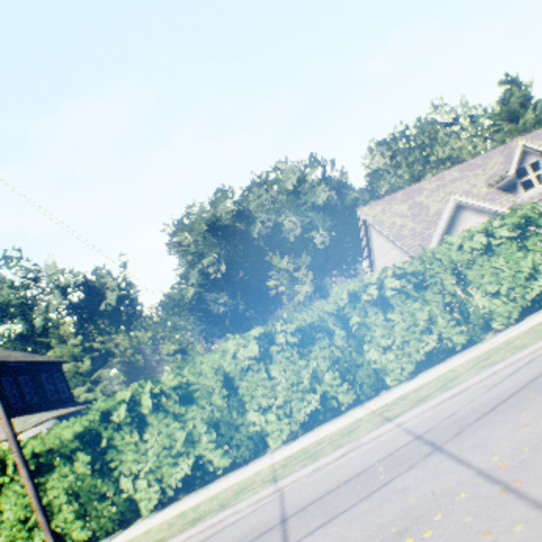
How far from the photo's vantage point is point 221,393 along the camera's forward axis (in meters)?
13.7

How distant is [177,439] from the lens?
530 inches

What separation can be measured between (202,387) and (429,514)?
866 cm

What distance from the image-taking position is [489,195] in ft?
89.6

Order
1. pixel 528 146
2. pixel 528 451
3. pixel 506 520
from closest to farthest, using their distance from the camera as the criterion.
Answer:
pixel 506 520
pixel 528 451
pixel 528 146

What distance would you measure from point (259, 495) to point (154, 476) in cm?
442

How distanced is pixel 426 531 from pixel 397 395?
24.2ft

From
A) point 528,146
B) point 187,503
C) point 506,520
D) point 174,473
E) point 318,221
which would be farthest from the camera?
point 318,221

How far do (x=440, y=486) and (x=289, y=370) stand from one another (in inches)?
298

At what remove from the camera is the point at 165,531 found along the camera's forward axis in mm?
10762

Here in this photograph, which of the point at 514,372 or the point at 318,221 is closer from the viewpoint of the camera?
the point at 514,372

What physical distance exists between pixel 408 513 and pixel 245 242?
59520 mm

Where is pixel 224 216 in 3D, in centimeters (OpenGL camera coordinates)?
(-552, 677, -6312)

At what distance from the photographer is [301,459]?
1103 cm

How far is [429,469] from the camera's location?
23.6 ft

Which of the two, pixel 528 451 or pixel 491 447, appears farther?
pixel 491 447

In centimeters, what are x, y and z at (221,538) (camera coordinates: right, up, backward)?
(-82, -464, -892)

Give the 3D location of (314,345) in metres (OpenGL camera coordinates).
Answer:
(1.27, -2.09, -14.12)

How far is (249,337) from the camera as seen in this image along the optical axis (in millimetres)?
14051

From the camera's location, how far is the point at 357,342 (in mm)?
14369

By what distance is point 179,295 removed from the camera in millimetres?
62413

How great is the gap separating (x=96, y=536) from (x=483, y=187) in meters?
25.2

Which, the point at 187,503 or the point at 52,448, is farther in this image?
the point at 52,448
